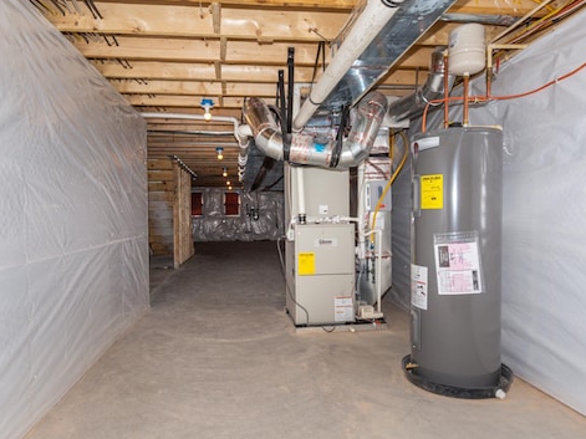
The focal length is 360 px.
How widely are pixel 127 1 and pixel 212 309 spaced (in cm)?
287

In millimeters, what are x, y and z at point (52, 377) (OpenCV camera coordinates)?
(-1307, 859, 1887)

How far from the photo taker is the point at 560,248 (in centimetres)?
197

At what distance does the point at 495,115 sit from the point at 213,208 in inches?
412

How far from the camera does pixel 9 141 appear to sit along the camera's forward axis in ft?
5.22

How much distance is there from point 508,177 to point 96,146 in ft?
9.20

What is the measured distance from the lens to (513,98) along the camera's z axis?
2.28m

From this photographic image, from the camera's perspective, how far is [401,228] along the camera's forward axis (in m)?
3.81

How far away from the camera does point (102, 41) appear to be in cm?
248

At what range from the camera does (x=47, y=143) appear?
1.92 meters

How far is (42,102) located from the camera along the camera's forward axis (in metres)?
1.88

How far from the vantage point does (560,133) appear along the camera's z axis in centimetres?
199

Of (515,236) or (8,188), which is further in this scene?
(515,236)

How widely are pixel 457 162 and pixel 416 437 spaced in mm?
1418

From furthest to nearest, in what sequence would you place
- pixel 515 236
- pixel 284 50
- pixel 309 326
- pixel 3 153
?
1. pixel 309 326
2. pixel 284 50
3. pixel 515 236
4. pixel 3 153

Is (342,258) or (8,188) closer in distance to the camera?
(8,188)

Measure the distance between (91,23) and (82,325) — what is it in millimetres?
1860

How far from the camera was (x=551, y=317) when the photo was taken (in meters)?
2.02

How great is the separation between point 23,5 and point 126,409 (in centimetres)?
210

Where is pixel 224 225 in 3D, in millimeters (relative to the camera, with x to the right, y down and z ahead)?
(-2367, 222, 12251)

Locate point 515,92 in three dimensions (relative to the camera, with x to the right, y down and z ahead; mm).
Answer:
(1373, -782, 2284)

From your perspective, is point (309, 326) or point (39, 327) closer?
point (39, 327)

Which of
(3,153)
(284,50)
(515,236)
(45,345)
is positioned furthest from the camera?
(284,50)
